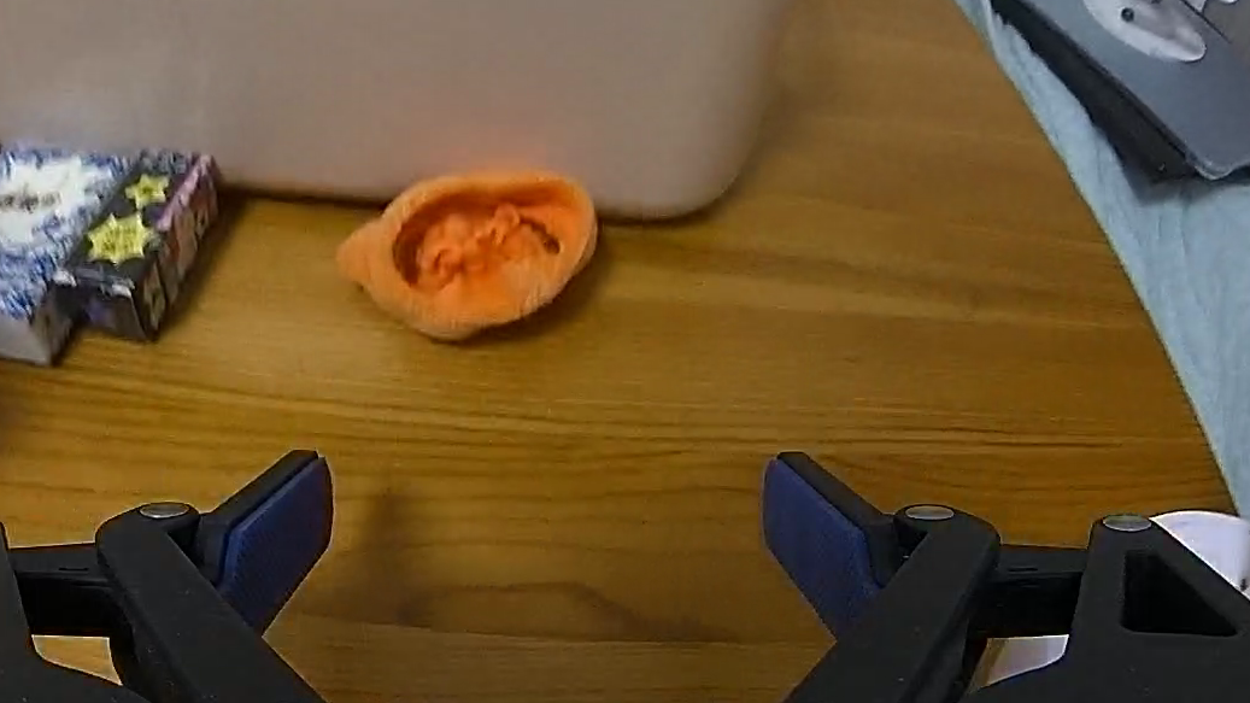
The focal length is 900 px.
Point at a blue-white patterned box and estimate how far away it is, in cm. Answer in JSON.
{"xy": [4, 240], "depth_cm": 20.6}
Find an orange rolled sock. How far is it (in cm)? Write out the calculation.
Location: (474, 257)
Edge pixels: (360, 288), (594, 209)
Span in pixels = sqrt((594 - 360)^2 + (288 - 209)^2) = 247 px
Actual span: about 6.1 cm
Distance from the camera = focal length * actual span / span in pixels = 900 * 6.1 / 247 = 22.2 cm
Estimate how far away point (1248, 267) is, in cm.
46.0
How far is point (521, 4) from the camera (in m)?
0.206
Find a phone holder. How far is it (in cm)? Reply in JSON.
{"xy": [1133, 41], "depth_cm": 50.1}
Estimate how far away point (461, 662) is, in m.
0.165
